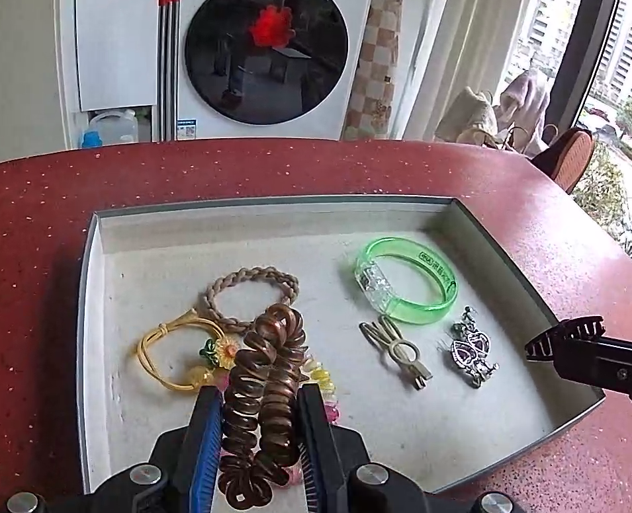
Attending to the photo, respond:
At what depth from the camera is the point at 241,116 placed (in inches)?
47.50

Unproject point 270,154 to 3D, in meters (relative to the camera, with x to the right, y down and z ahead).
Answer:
(-0.044, -0.105, 0.409)

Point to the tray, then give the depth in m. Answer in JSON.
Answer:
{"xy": [97, 369], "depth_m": 0.181}

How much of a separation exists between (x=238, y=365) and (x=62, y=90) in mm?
881

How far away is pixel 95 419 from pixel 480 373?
21.9 cm

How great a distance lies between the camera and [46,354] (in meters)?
0.191

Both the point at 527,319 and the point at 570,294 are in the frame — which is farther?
the point at 570,294

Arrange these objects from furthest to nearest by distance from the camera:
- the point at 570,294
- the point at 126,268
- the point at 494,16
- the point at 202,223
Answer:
1. the point at 494,16
2. the point at 570,294
3. the point at 202,223
4. the point at 126,268

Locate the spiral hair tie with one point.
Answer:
[263,402]

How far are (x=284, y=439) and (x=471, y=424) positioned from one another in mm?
153

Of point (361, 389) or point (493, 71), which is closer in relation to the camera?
point (361, 389)

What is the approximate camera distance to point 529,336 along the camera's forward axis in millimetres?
269

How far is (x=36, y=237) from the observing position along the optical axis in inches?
10.12

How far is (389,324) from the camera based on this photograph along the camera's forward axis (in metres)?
0.253

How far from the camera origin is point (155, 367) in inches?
7.81

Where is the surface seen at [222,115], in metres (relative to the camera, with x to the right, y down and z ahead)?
(-0.277, -0.438, 1.180)

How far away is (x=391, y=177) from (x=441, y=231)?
0.098m

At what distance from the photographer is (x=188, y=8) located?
0.919 meters

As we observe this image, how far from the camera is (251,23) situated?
1018mm
